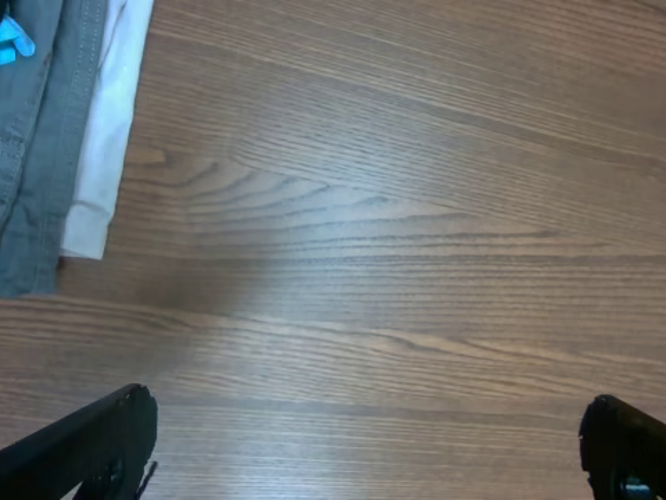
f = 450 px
**How far must the end effector move forward until its tips are level with the grey garment at 24,275? A rough figure will do. Reply in plain English.**
Looks like 7 inches.

**Looking at the gripper, is the grey garment at 24,275 off to its left or its right? Reply in plain English.**
left

